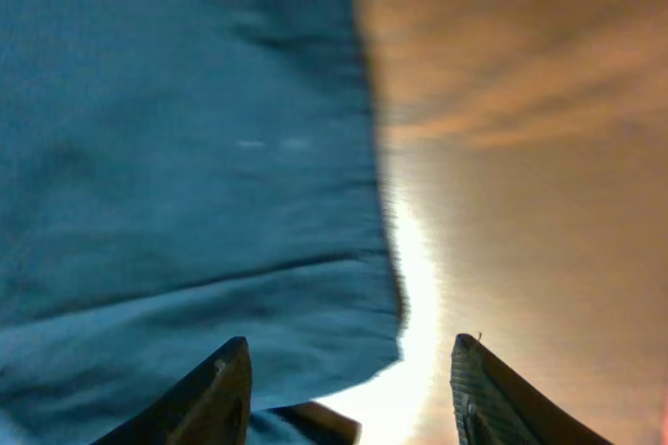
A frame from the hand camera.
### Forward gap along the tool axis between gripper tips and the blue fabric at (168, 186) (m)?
Estimated 0.139 meters.

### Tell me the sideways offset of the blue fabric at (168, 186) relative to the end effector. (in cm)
Close to 10.2 centimeters left.

